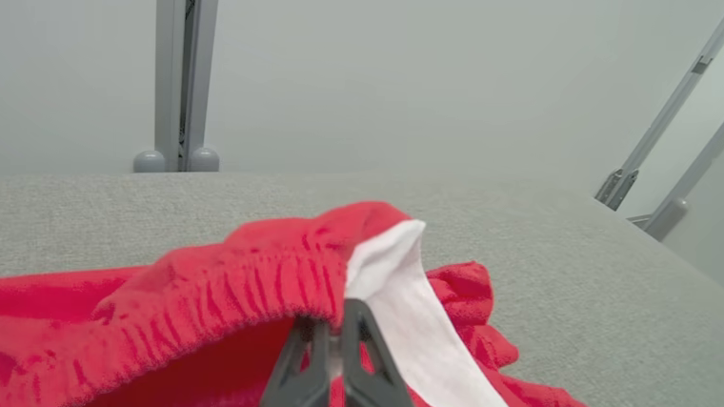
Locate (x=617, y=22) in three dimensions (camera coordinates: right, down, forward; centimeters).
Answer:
(44.4, -31.4, 85.5)

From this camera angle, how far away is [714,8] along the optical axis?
37.75 inches

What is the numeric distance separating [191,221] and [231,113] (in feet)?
1.201

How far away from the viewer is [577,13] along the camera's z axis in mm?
799

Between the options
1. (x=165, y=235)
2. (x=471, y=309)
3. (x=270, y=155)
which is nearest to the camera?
(x=471, y=309)

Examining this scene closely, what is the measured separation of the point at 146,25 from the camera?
1.654 feet

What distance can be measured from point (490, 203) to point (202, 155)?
376 millimetres

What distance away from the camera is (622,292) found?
1.254 feet

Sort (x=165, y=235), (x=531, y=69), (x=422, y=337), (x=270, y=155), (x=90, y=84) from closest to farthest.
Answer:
(x=422, y=337) → (x=165, y=235) → (x=90, y=84) → (x=270, y=155) → (x=531, y=69)

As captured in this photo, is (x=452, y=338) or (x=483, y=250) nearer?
(x=452, y=338)

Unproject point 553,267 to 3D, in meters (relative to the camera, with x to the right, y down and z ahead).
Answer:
(0.153, 0.052, 0.377)

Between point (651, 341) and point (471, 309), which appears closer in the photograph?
point (471, 309)

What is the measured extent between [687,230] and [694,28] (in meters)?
0.413

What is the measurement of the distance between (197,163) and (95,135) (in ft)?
0.416

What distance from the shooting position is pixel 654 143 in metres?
1.106

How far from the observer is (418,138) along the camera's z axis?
800 mm

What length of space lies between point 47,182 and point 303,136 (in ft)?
1.407

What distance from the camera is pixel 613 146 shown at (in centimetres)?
109.0

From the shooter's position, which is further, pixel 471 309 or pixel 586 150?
pixel 586 150

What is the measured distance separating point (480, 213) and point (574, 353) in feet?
0.535

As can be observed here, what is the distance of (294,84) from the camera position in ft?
2.087

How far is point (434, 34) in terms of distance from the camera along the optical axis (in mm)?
696

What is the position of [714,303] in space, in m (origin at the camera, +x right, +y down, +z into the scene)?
(0.324, 0.092, 0.429)
